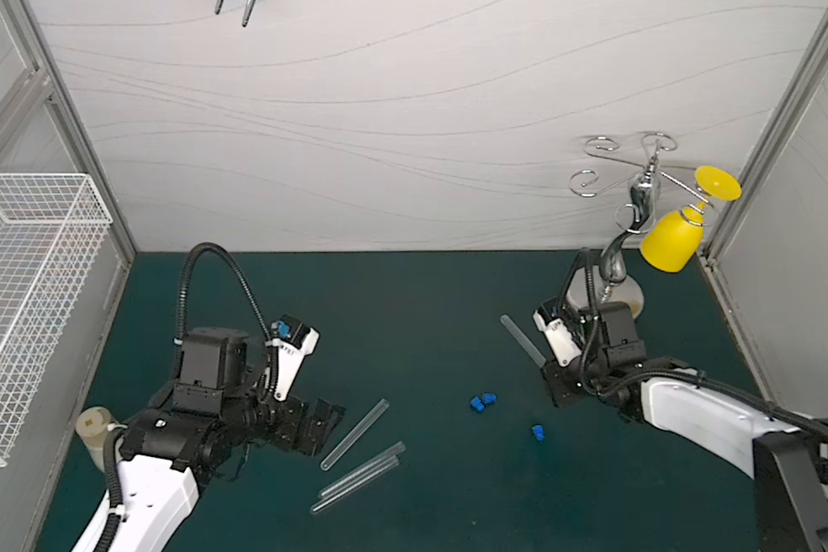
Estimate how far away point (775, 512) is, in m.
0.497
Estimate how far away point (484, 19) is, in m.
0.899
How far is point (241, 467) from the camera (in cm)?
68.7
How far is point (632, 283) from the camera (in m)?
1.163
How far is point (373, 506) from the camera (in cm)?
90.5
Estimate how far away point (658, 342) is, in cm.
108.7
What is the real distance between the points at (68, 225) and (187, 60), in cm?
37.1
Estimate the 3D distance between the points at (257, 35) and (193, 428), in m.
0.628
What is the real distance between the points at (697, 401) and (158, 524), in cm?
50.9
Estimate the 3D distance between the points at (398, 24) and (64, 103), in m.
0.545
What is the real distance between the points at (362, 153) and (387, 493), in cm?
58.5
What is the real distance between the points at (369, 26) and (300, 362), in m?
0.527
